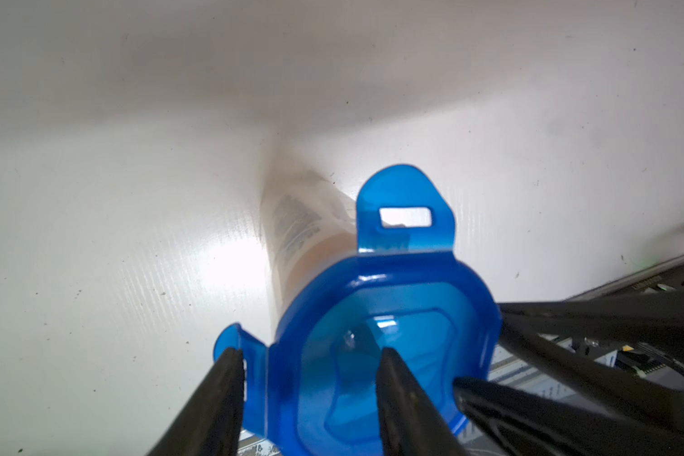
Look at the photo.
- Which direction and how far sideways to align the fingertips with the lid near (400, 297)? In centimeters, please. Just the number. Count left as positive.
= -2.8
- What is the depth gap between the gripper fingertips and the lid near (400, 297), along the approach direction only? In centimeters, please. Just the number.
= 0.9
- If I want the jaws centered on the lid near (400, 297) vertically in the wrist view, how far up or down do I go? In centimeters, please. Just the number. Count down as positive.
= -1.7
